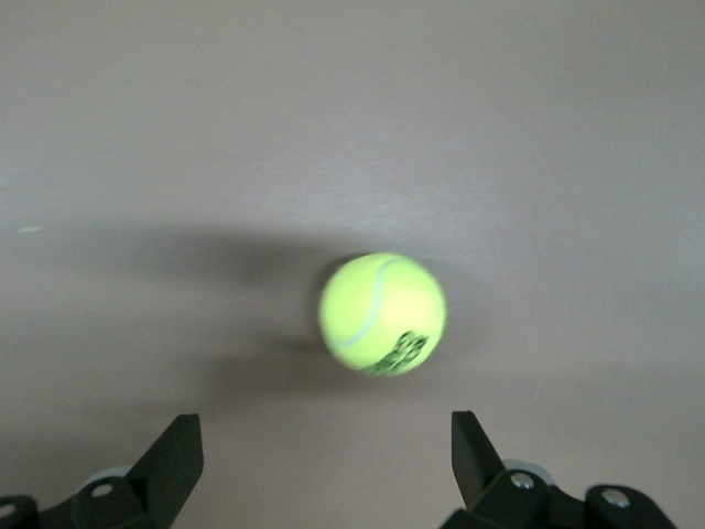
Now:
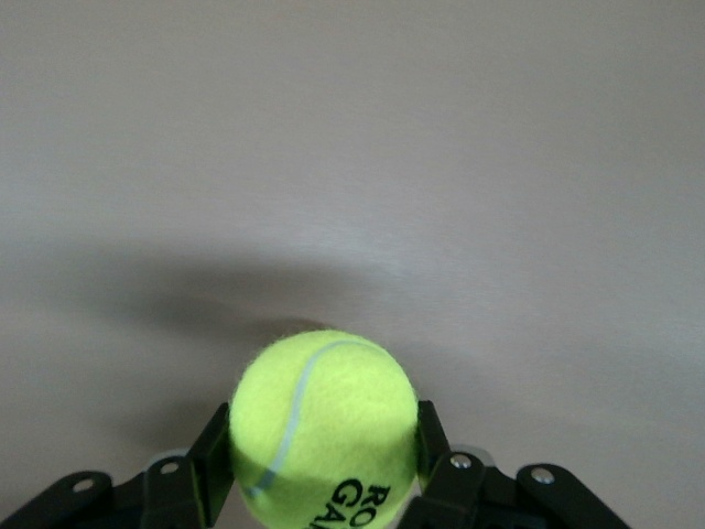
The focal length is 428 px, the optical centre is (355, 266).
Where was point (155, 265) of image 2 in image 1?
[225, 214]
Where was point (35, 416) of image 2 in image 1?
[159, 326]
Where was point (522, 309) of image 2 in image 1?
[495, 221]
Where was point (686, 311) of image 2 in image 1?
[623, 211]
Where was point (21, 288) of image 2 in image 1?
[136, 239]
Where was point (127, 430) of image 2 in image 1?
[221, 331]
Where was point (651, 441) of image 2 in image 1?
[599, 310]
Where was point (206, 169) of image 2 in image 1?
[252, 140]
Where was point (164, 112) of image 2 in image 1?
[217, 101]
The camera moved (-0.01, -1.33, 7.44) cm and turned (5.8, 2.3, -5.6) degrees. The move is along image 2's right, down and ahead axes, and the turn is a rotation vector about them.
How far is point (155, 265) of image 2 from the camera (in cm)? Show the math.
Match in image 1: (225, 214)
Lens distortion: small
Corrected for the turn = (225, 214) rotated by (-5.8, -2.3, 5.6) degrees = (211, 244)
Parallax in x = 211 - 155 = 56 px
Pixels from centre = 211 - 355 = -144 px
Depth = (focal length × move right - pixels from centre × move ahead) / parallax = (428 × (-0.01) - (-144) × 7.44) / 56 = (-4.28 - (-1071.36)) / 56 = 1067.08 / 56 = 19.1 cm
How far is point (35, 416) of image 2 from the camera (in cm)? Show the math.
Match in image 1: (159, 326)
Lens distortion: small
Corrected for the turn = (159, 326) rotated by (-5.8, -2.3, 5.6) degrees = (127, 351)
Parallax in x = 127 - 35 = 92 px
Pixels from centre = 127 - 355 = -228 px
Depth = (focal length × move right - pixels from centre × move ahead) / parallax = (428 × (-0.01) - (-228) × 7.44) / 92 = (-4.28 - (-1696.32)) / 92 = 1692.04 / 92 = 18.4 cm
